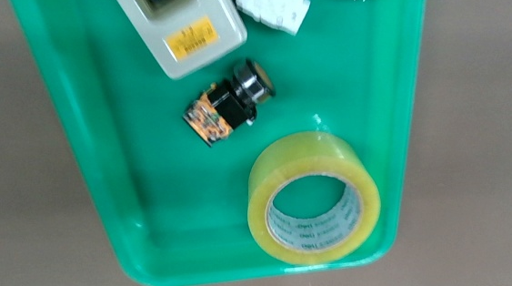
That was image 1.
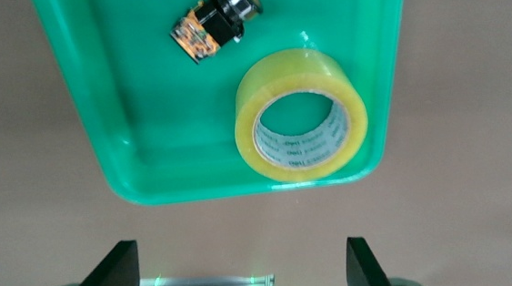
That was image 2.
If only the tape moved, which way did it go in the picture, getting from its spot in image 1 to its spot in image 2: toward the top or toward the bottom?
toward the top
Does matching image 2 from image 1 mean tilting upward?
no
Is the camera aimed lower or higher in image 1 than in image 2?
higher
